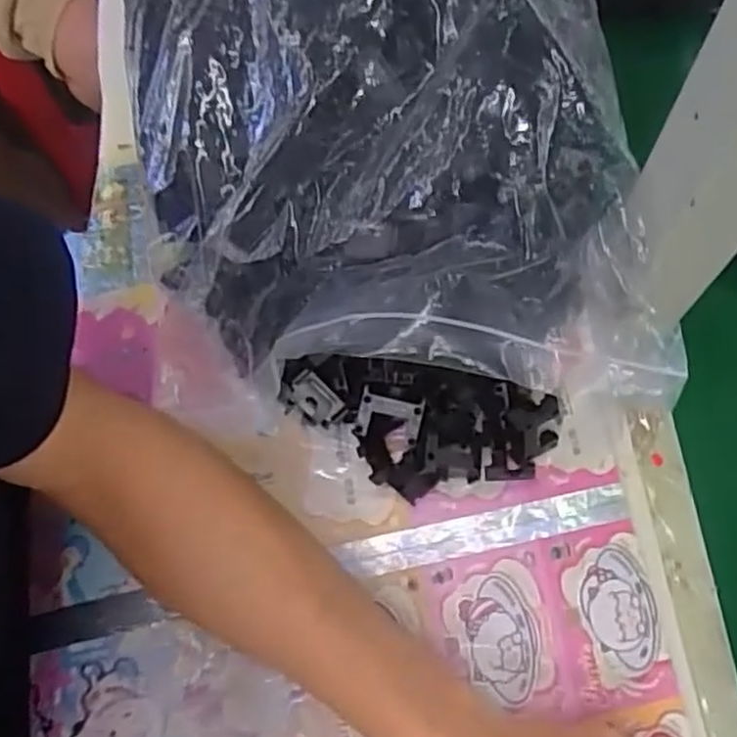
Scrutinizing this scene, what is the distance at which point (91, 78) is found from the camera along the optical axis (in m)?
0.808

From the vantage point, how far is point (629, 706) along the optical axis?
363mm

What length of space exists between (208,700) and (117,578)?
8.4cm

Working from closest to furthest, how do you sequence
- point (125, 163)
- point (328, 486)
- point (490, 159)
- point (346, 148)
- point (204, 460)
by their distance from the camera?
point (490, 159)
point (346, 148)
point (204, 460)
point (328, 486)
point (125, 163)

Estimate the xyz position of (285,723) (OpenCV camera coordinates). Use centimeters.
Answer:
(-4.0, 18.2, 38.7)

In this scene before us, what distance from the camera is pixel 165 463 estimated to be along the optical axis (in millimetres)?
365

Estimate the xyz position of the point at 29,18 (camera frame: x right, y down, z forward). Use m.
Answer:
(-0.356, -0.376, 0.787)

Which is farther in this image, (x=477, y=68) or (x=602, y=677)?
(x=602, y=677)

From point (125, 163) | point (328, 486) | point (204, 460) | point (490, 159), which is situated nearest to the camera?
point (490, 159)

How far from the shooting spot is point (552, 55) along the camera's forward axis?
29.9 cm

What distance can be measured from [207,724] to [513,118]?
13.28 inches

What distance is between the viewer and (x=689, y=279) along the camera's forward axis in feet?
1.018

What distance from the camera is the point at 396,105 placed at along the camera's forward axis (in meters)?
0.335

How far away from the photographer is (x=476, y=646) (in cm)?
38.4

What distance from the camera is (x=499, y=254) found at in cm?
29.6

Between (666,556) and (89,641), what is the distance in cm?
31.6

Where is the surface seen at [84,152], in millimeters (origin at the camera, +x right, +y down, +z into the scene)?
(-427, -335, 1132)

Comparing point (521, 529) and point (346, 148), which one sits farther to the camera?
point (521, 529)

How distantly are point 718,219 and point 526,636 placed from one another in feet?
0.781

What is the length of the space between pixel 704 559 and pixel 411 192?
0.870 ft

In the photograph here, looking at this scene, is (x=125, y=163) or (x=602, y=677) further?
(x=125, y=163)

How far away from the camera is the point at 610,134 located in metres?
0.300

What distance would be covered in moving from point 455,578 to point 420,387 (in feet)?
0.352
